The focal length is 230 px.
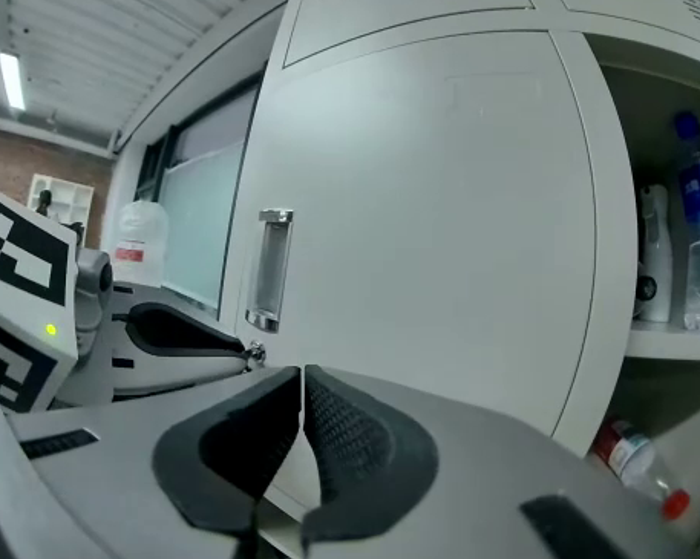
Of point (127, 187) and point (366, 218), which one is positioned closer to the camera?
point (366, 218)

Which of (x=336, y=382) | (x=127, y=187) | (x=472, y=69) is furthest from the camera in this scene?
(x=127, y=187)

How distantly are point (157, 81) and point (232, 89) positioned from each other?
1.180 metres

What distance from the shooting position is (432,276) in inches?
5.65

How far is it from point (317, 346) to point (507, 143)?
19.1 centimetres

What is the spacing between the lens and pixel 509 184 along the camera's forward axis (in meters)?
0.123

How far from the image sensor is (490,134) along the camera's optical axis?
0.410 feet

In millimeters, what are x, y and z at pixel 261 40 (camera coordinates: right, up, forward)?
(-520, 1618, 1014)

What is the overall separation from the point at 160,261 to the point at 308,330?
4.032 ft

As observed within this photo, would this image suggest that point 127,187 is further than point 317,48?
Yes

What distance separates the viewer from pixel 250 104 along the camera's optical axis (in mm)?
1400

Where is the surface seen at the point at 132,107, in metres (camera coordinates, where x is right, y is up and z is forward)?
(-2.830, 2.291, 1.738)

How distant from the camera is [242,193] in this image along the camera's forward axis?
0.217 metres

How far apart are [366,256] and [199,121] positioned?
2.760m

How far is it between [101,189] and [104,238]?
1.083 meters

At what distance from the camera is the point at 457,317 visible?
137mm

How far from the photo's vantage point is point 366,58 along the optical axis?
15.8 cm

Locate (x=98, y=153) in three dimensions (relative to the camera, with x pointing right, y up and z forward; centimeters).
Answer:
(-411.2, 204.1, 211.2)

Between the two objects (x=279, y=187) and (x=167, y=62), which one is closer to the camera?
(x=279, y=187)

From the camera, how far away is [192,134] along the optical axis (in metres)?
1.824

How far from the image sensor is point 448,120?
136 mm

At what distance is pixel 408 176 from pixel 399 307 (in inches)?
3.39

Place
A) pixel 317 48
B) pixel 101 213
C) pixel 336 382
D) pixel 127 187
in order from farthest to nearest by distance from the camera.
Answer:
pixel 101 213 → pixel 127 187 → pixel 317 48 → pixel 336 382
